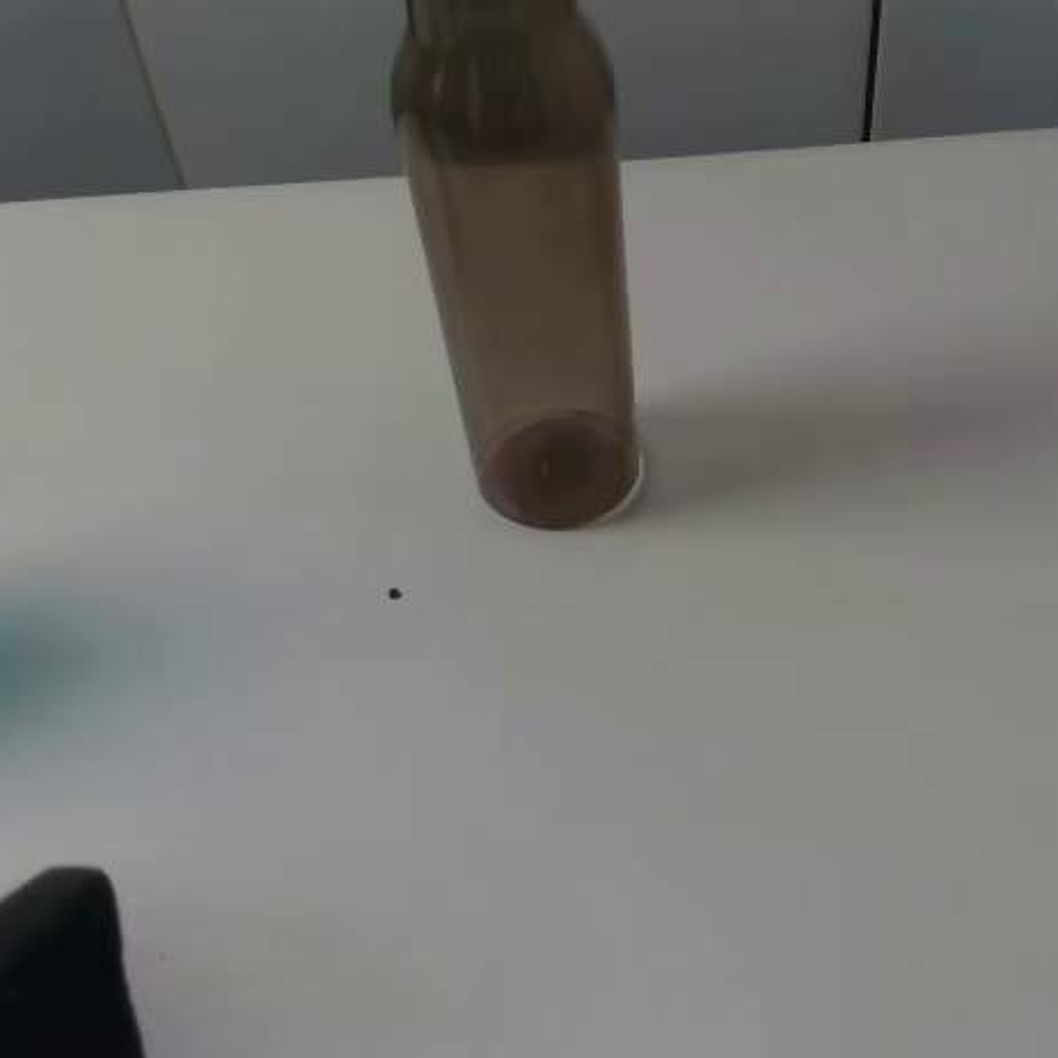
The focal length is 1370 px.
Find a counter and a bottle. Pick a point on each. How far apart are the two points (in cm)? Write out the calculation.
Counter: pixel (912, 688), depth ≈ 43.5 cm
Bottle: pixel (516, 264), depth ≈ 40.1 cm
Gap in the image plane ≈ 17.6 cm
Depth gap = 43.5 - 40.1 = 3.4 cm
Total distance = √(gap in the image plane² + depth gap²) = √(17.6² + 3.4²) = 17.9 cm
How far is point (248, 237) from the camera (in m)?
0.629
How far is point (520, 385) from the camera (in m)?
0.436
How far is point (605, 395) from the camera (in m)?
0.451
